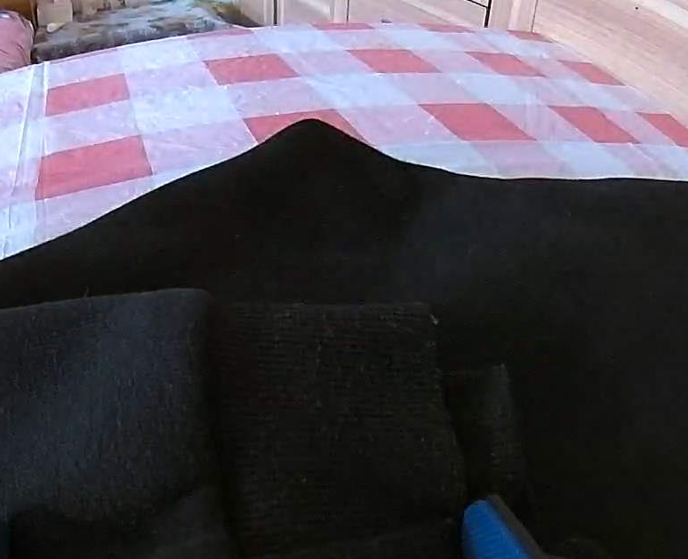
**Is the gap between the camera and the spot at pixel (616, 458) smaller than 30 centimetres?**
yes

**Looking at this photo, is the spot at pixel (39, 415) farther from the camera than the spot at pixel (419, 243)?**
no

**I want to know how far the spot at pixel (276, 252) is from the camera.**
roughly 17.4 centimetres

